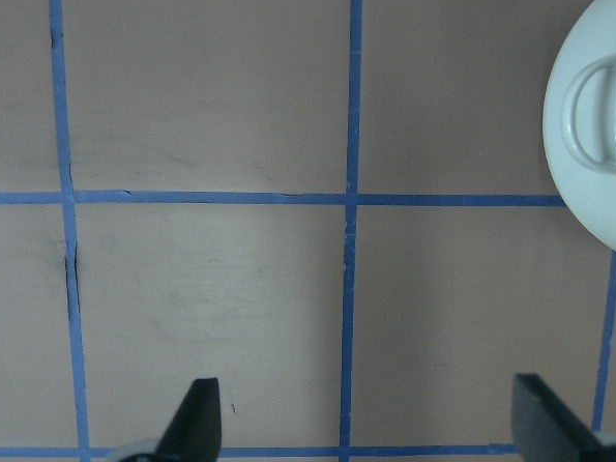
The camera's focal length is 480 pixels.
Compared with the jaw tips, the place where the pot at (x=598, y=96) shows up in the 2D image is higher.
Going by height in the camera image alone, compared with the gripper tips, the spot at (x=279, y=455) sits lower.
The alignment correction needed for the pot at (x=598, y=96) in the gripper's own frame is 16 cm to the right and 12 cm up.
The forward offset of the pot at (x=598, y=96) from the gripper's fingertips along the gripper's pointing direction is 16 cm.
